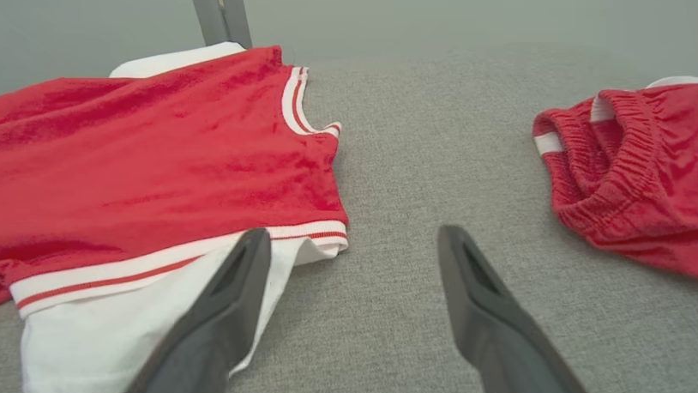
depth at point x=95, y=321 (cm): 17.9
depth at point x=258, y=69 (cm): 38.3
depth at point x=356, y=55 (cm): 74.4
